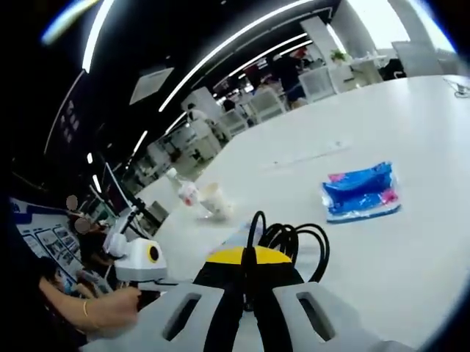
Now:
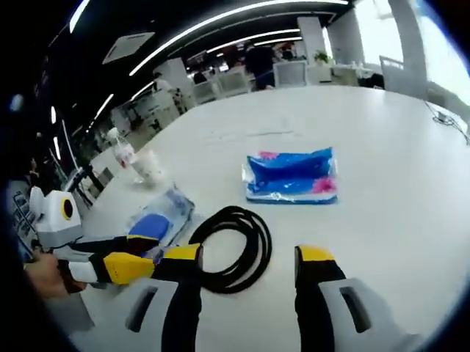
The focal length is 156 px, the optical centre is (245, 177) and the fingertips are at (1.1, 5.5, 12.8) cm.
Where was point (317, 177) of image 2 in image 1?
[382, 191]
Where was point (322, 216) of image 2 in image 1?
[393, 225]
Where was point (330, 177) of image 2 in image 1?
[392, 189]
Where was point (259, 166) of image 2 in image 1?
[334, 189]
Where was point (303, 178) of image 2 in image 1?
[371, 193]
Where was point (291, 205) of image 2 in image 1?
[366, 220]
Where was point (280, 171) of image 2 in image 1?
[352, 191]
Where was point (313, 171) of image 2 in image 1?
[378, 185]
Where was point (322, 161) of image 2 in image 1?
[385, 176]
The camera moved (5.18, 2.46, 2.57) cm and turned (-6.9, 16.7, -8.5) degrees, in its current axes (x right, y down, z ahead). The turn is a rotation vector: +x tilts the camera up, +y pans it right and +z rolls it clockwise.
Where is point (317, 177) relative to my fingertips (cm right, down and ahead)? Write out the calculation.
Match in image 1: (382, 191)
Lens distortion: too large to triangulate
Estimated depth ≈ 20.8 cm
Right of the camera ≈ 10.5 cm
Down from the camera ≈ 0.0 cm
Offset = (right, down, depth) - fingertips = (10.5, 0.0, 20.8) - (1.1, 5.5, 12.8) = (9.4, -5.5, 8.0) cm
Would the fingertips close on that exact spot? no
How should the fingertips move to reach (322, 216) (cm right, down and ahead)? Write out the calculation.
Match in image 1: (393, 225)
Lens distortion: too large to triangulate
Estimated depth ≈ 17.2 cm
Right of the camera ≈ 9.6 cm
Down from the camera ≈ 4.8 cm
Offset = (right, down, depth) - fingertips = (9.6, 4.8, 17.2) - (1.1, 5.5, 12.8) = (8.5, -0.7, 4.4) cm
Would the fingertips close on that exact spot? no
